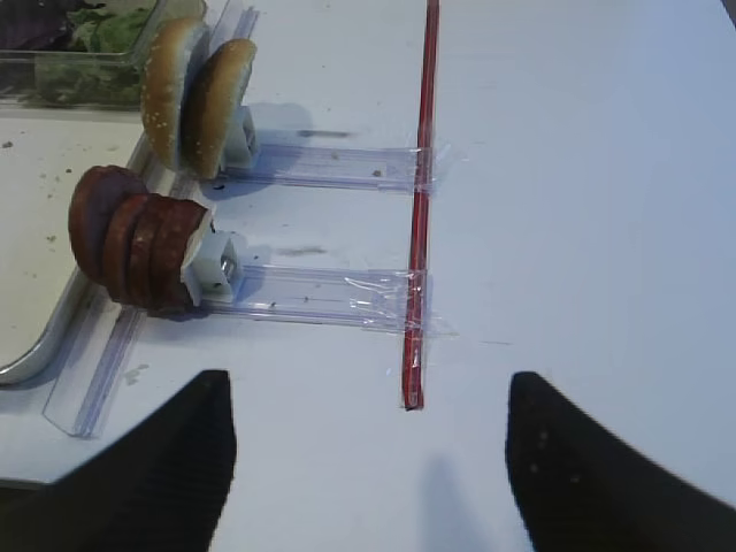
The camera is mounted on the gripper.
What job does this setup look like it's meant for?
Assembling burgers
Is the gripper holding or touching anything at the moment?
No, the dark fingers at the bottom edge don't appear to be holding anything.
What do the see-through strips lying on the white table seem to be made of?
Clear plastic
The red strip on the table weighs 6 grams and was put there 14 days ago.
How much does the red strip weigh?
The red strip weighs 6 grams.
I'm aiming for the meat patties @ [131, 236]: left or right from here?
Left.
